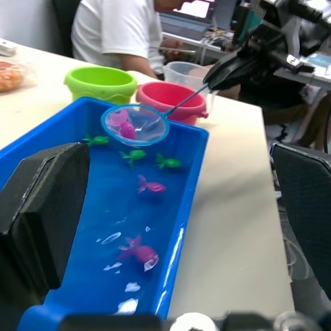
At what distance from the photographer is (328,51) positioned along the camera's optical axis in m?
0.352

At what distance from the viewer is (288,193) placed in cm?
8.7

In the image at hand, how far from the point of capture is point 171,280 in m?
0.194

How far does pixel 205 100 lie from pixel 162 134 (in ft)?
0.462

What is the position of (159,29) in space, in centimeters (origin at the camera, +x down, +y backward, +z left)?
(-55.3, -109.1, 2.5)

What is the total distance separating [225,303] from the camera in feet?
0.844

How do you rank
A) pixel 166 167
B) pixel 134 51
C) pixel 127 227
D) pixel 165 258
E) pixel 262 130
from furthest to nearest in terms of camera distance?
pixel 134 51
pixel 262 130
pixel 166 167
pixel 127 227
pixel 165 258

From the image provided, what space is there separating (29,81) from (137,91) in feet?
0.964

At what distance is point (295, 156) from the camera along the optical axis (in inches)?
3.33

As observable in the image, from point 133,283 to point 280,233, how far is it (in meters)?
0.217

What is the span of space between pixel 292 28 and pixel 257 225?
240 millimetres

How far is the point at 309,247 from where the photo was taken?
0.247 feet

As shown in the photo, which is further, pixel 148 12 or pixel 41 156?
pixel 148 12

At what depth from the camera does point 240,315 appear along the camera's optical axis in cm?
4.8

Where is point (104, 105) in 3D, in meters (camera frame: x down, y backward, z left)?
(-0.085, -0.378, 0.086)

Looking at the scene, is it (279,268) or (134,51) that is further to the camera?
(134,51)

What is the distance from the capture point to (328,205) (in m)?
0.068
